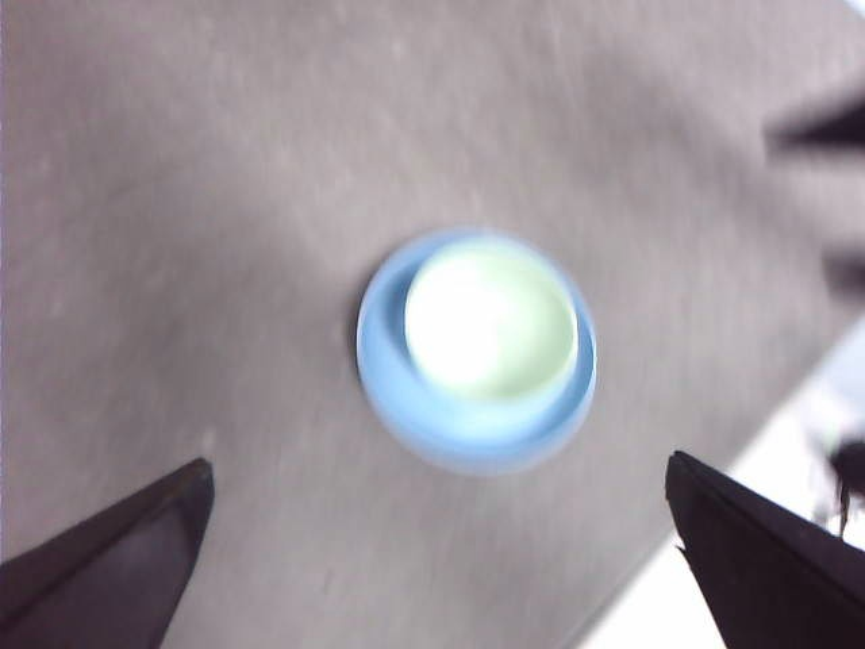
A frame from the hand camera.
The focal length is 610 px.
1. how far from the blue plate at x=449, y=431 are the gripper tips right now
363 mm
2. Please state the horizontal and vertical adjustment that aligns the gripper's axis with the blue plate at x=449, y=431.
right 4 mm / down 177 mm
